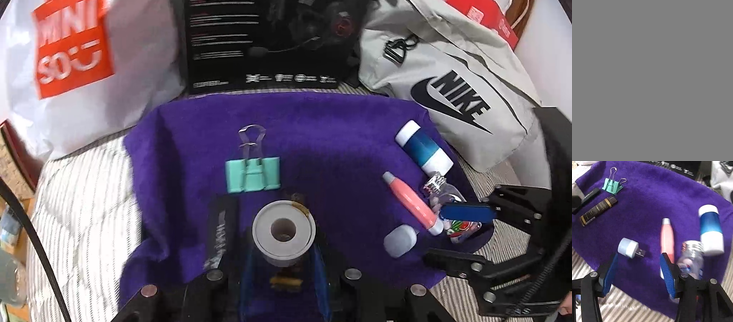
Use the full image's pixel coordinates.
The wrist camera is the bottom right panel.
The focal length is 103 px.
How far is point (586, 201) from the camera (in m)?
0.186
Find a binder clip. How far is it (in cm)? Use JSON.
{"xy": [613, 186], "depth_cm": 18.9}
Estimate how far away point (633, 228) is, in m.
0.160
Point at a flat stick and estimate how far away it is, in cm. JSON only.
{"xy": [587, 199], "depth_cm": 18.7}
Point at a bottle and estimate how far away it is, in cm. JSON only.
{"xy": [711, 228], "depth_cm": 11.6}
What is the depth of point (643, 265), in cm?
13.4
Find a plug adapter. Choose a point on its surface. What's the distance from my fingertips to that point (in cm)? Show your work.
Where the fingertips would meet: at (639, 256), depth: about 12.9 cm
Plug adapter: at (629, 248), depth: about 12.6 cm
Ahead = object depth - fingertip depth = 12.6 - 12.9 = -0.3 cm
Right of the fingertips: about -1.3 cm
Down from the fingertips: about -1.2 cm
Straight-line distance = sqrt(ahead^2 + right^2 + down^2) = sqrt((-0.3)^2 + (-1.3)^2 + (-1.2)^2) = 1.8 cm
